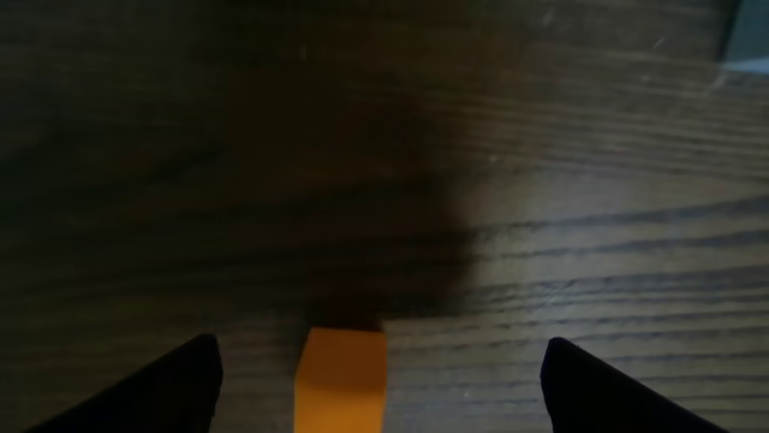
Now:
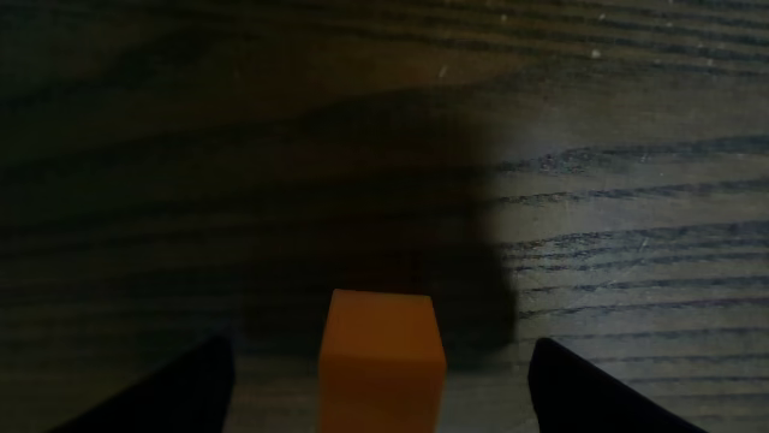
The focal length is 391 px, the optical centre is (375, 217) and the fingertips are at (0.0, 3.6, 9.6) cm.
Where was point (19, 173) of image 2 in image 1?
[77, 241]
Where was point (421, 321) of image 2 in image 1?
[374, 355]
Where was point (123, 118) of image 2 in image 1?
[157, 204]
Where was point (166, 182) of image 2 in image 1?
[185, 247]
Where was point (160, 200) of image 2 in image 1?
[180, 260]
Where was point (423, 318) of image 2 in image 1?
[376, 352]
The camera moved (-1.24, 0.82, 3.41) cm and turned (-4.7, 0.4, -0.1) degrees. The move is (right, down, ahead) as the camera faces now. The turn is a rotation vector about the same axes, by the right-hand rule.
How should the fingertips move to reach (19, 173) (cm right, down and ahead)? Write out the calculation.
Match in image 1: (77, 241)
Lens distortion: small
Corrected for the turn = (77, 241) rotated by (4.7, -0.4, 0.1) degrees = (73, 208)
Disparity in x = 73 − 19 = 54 px
Pixels from centre = 73 − 375 = -302 px
Depth = (focal length × move right − pixels from centre × move ahead) / disparity = (391 × (-1.24) − (-302) × 3.41) / 54 = (-484.84 − (-1029.82)) / 54 = 544.98 / 54 = 10.1 cm
Right of the camera = (x − centre x) × depth / focal length = (19 − 375) × 10.1 / 391 = -9.2 cm
Down from the camera = (y − centre y) × depth / focal length = (173 − 217) × 10.1 / 391 = -1.1 cm
Offset = (right, down, depth) − fingertips = (-9.2, -1.1, 10.1) − (0.0, 3.6, 9.6) = (-9.2, -4.7, 0.5) cm
Is that point where the fingertips would close? no
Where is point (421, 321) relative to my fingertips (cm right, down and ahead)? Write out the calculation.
Match in image 1: (374, 355)
Lens distortion: small
Corrected for the turn = (374, 355) rotated by (4.7, -0.4, 0.1) degrees = (371, 320)
Disparity in x = 371 − 421 = -50 px
Pixels from centre = 371 − 375 = -4 px
Depth = (focal length × move right − pixels from centre × move ahead) / disparity = (391 × (-1.24) − (-4) × 3.41) / (-50) = (-484.84 − (-13.64)) / (-50) = -471.2 / (-50) = 9.4 cm
Right of the camera = (x − centre x) × depth / focal length = (421 − 375) × 9.4 / 391 = 1.1 cm
Down from the camera = (y − centre y) × depth / focal length = (321 − 217) × 9.4 / 391 = 2.5 cm
Offset = (right, down, depth) − fingertips = (1.1, 2.5, 9.4) − (0.0, 3.6, 9.6) = (1.1, -1.1, -0.2) cm
Is that point where the fingertips would close? maybe
